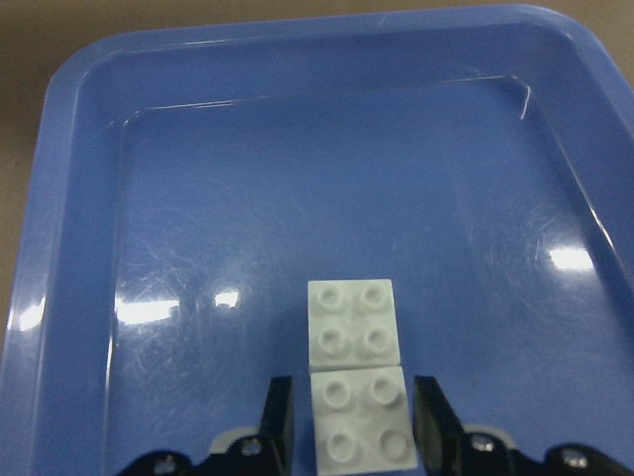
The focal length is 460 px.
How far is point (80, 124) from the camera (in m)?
0.202
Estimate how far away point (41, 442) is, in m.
0.140
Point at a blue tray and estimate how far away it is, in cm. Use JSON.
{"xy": [443, 153], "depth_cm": 23.0}
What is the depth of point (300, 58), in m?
0.233
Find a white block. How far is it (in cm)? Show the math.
Position in the image: (360, 406)
Opposite edges: (314, 424), (408, 417)
Size in the image = sqrt((408 - 314)**2 + (424 - 417)**2) = 94 px
Physical size ~ 3.2 cm
Depth = focal length * physical size / size in the image = 460 * 3.2 / 94 = 15.7 cm
